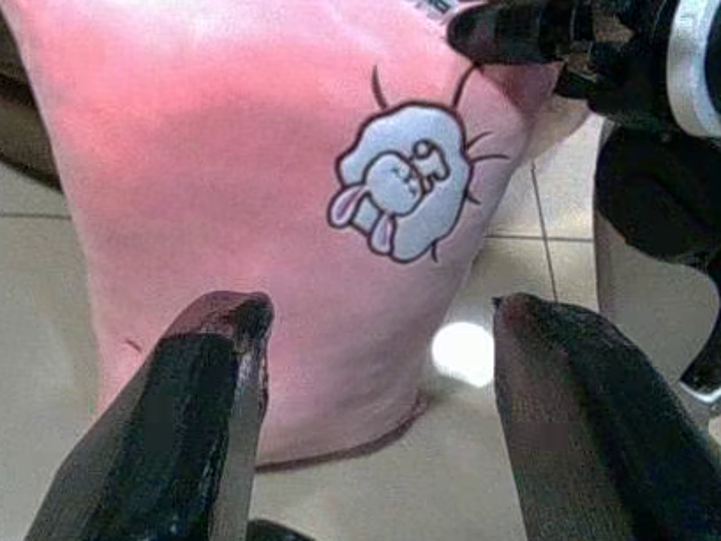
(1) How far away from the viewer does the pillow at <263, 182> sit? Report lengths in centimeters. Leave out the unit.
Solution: 33.2
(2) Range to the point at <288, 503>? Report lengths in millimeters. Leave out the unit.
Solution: 554
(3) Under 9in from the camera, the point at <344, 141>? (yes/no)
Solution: No.
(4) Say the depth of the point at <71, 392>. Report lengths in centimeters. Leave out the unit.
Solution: 56.1
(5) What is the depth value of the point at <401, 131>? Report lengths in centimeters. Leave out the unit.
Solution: 33.4
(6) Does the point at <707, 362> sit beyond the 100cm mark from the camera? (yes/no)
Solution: No.
